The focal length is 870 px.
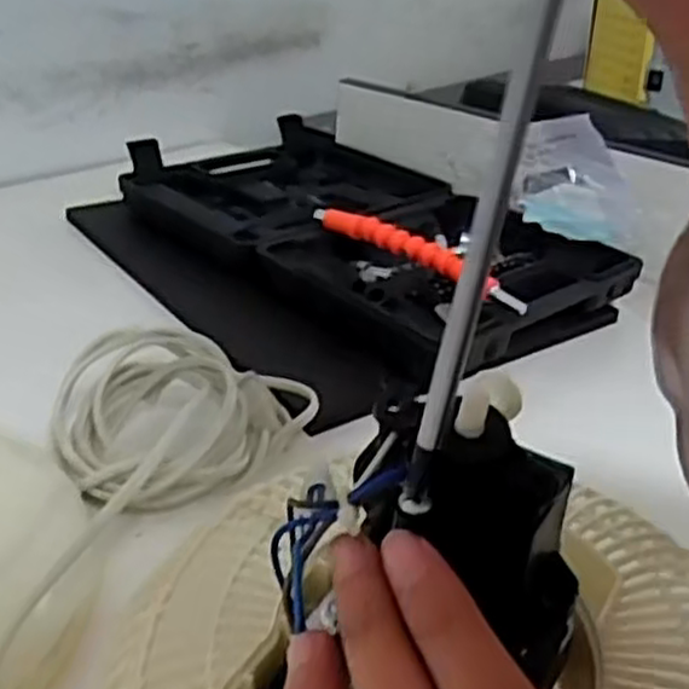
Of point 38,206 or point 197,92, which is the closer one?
point 38,206

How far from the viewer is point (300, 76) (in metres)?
0.97

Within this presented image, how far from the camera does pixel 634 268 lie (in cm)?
57.1

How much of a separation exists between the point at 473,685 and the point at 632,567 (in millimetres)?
125

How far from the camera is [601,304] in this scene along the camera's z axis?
21.81 inches

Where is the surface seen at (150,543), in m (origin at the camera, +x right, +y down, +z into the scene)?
(-0.081, 0.082, 0.377)

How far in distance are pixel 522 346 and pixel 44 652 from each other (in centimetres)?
32.3

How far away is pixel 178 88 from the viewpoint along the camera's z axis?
33.58 inches

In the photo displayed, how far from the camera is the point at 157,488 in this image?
0.38 metres

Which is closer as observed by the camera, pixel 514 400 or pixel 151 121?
pixel 514 400

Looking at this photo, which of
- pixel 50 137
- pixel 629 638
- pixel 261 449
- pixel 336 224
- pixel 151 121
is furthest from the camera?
pixel 151 121

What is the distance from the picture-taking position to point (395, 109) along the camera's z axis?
2.456ft

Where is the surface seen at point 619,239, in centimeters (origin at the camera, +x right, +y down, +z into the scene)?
(19.1, -7.3, 59.3)

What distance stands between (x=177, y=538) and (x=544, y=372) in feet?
0.83

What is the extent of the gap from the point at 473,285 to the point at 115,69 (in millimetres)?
684

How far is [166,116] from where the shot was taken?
0.85 metres

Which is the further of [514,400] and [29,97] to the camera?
[29,97]

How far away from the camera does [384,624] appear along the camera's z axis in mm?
181

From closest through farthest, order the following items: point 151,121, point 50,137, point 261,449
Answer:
point 261,449
point 50,137
point 151,121

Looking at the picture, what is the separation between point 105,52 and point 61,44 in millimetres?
57

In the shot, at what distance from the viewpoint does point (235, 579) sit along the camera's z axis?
271 millimetres

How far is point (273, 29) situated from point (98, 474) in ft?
2.23

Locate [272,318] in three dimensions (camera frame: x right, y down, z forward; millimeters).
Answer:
(-46, -17, 556)
